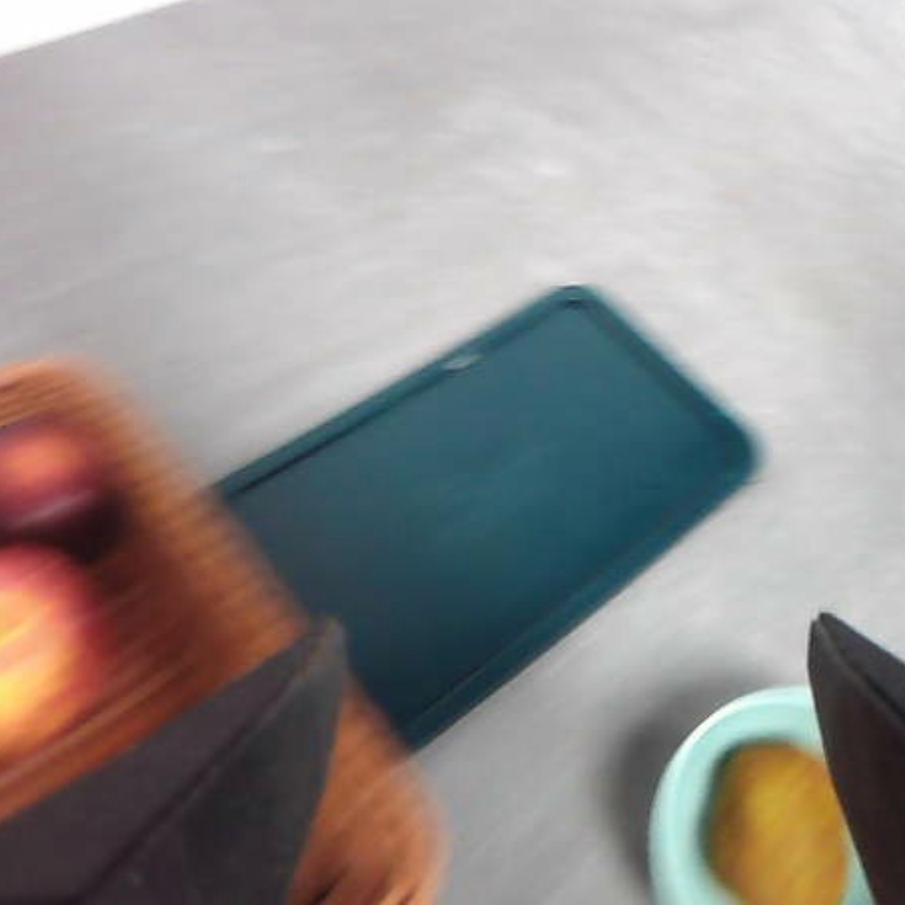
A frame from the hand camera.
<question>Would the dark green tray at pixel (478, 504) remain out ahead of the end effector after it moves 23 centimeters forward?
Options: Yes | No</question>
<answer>Yes</answer>
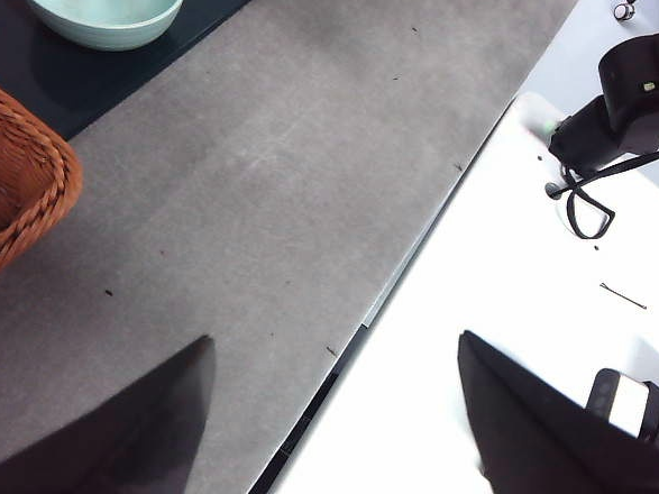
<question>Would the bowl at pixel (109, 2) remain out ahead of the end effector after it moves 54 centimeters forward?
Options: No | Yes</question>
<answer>No</answer>
